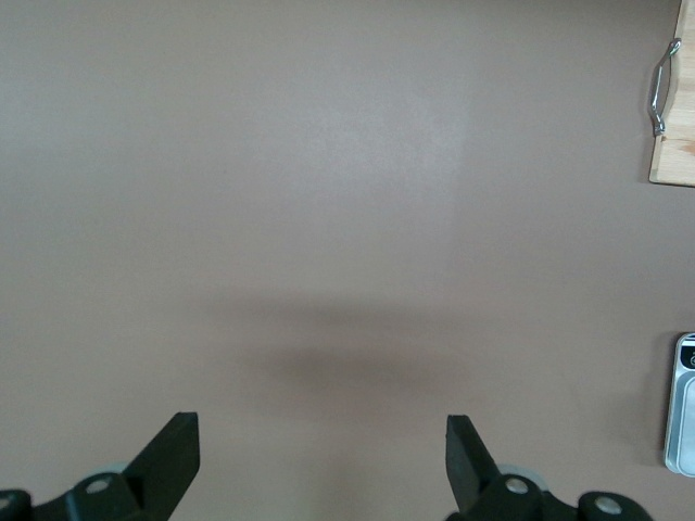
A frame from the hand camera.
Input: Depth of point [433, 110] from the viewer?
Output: 0.556 m
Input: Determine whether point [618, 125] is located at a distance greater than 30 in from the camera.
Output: no
